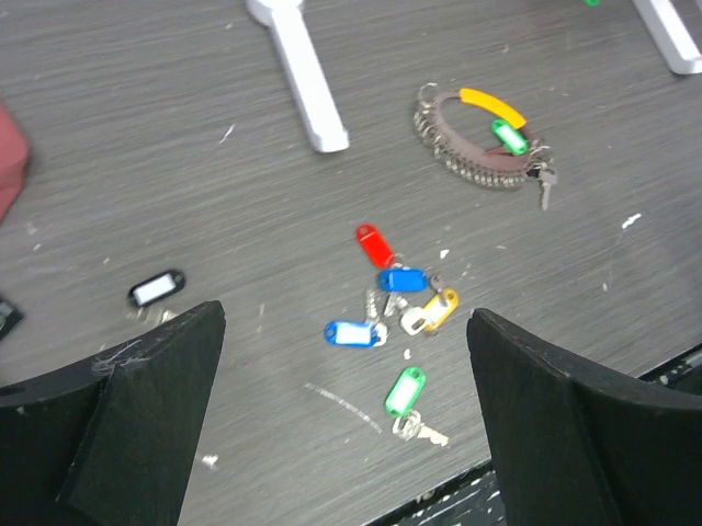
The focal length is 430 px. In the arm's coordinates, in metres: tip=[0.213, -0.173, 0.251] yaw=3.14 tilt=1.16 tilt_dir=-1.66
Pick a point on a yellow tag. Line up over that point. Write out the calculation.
Yellow tag: pixel (474, 98)
Spot straight below the gripper: (295, 356)
Gap right in the picture ≈ 0.184 m
Gap up in the picture ≈ 0.282 m
Picture right, in the arm's axes = (cos(yaw), sin(yaw)) = (cos(3.14), sin(3.14)) = (-1.000, 0.002)
Picture up, in the arm's axes = (-sin(yaw), cos(yaw)) = (-0.002, -1.000)
Move = gap right × picture right + gap up × picture up = 0.184 × (-1.000, 0.002) + 0.282 × (-0.002, -1.000) = (-0.185, -0.282) m
Target = tip + move = (0.213, -0.173) + (-0.185, -0.282) = (0.028, -0.455) m
Length of the move = √((-0.185)² + (-0.282)²) = 0.337 m
Lined up before the move (within 0.02 m)? 0.337 ≥ 0.02, so no
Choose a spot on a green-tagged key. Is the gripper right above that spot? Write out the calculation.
Green-tagged key: pixel (408, 386)
Spot straight below the gripper: (295, 356)
Gap right in the picture ≈ 0.101 m
Gap up in the picture ≈ -0.025 m
Picture right, in the arm's axes = (cos(yaw), sin(yaw)) = (cos(3.14), sin(3.14)) = (-1.000, 0.002)
Picture up, in the arm's axes = (-sin(yaw), cos(yaw)) = (-0.002, -1.000)
Move = gap right × picture right + gap up × picture up = 0.101 × (-1.000, 0.002) + (-0.025) × (-0.002, -1.000) = (-0.101, 0.025) m
Target = tip + move = (0.213, -0.173) + (-0.101, 0.025) = (0.112, -0.148) m
Length of the move = √((-0.101)² + 0.025²) = 0.104 m
Lined up (within 0.02 m)? 0.104 ≥ 0.02, so no
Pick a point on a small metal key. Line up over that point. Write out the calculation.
Small metal key: pixel (546, 175)
Spot straight below the gripper: (295, 356)
Gap right in the picture ≈ 0.266 m
Gap up in the picture ≈ 0.198 m
Picture right, in the arm's axes = (cos(yaw), sin(yaw)) = (cos(3.14), sin(3.14)) = (-1.000, 0.002)
Picture up, in the arm's axes = (-sin(yaw), cos(yaw)) = (-0.002, -1.000)
Move = gap right × picture right + gap up × picture up = 0.266 × (-1.000, 0.002) + 0.198 × (-0.002, -1.000) = (-0.266, -0.197) m
Target = tip + move = (0.213, -0.173) + (-0.266, -0.197) = (-0.053, -0.370) m
Length of the move = √((-0.266)² + (-0.197)²) = 0.331 m
Lined up before the move (within 0.02 m)? 0.331 ≥ 0.02, so no
